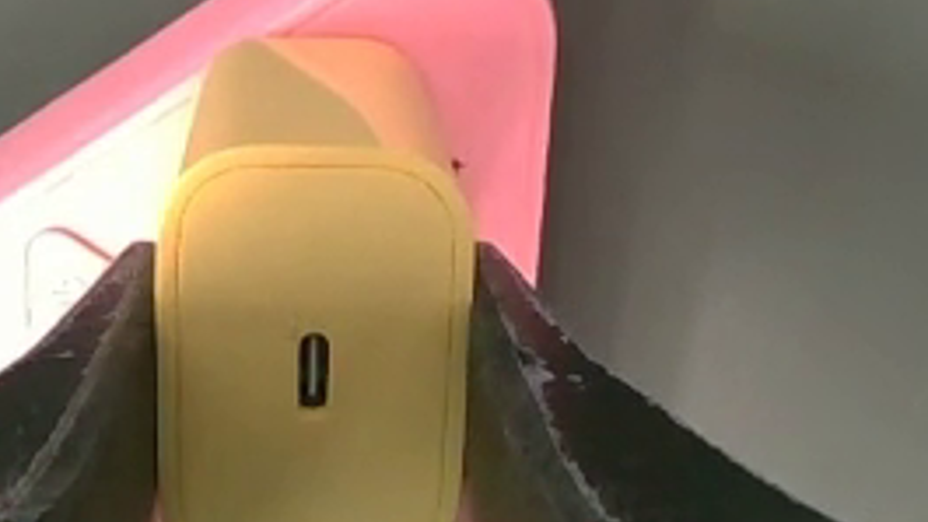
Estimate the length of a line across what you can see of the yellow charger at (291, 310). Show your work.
Actual span: about 2.7 cm
Endpoints: (155, 310), (467, 310)
Span in the image = 467 - 155 = 312 px
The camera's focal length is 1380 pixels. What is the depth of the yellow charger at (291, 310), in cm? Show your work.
Distance = focal length * actual span / span in the image = 1380 * 2.7 / 312 = 11.9 cm
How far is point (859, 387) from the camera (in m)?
0.17
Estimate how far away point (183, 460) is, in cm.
8.7
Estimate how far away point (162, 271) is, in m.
0.12
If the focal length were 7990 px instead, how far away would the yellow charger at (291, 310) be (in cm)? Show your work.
Distance = focal length * actual span / span in the image = 7990 * 2.7 / 312 = 69.1 cm
